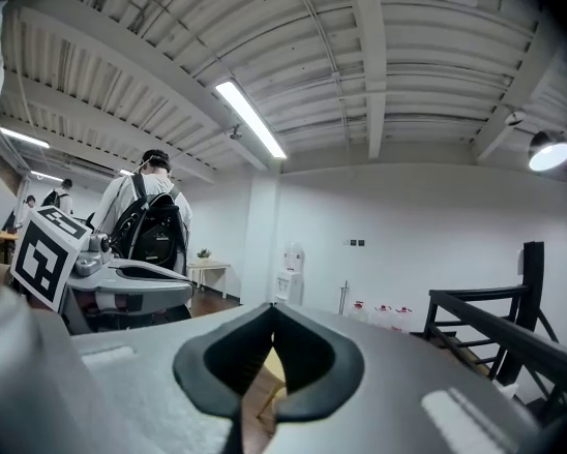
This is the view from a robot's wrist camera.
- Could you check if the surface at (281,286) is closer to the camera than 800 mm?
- no
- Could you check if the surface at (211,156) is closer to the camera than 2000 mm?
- no
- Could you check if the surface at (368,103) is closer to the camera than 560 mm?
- no
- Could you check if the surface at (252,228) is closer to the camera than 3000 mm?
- yes
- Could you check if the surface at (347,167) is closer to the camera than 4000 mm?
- yes
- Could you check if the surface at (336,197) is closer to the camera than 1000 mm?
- no
